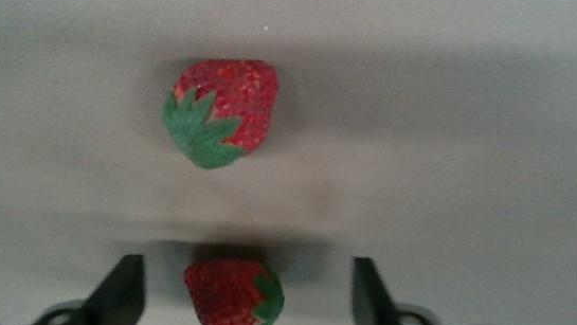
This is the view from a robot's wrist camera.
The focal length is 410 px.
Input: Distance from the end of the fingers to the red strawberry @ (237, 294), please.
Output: around 0.7 in
